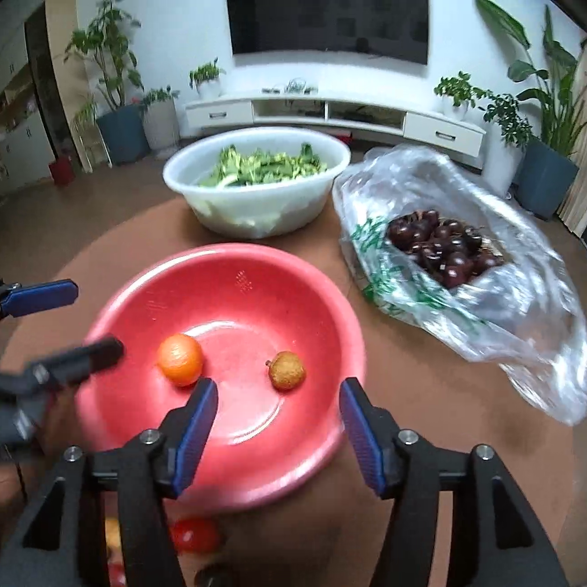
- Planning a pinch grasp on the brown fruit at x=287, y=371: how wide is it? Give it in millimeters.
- 24 millimeters
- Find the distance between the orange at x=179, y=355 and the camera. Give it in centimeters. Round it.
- 19 centimeters
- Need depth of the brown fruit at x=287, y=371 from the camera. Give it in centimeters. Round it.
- 19 centimeters
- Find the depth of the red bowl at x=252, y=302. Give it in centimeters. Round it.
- 24 centimeters
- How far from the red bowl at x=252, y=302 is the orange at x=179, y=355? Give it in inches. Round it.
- 3 inches
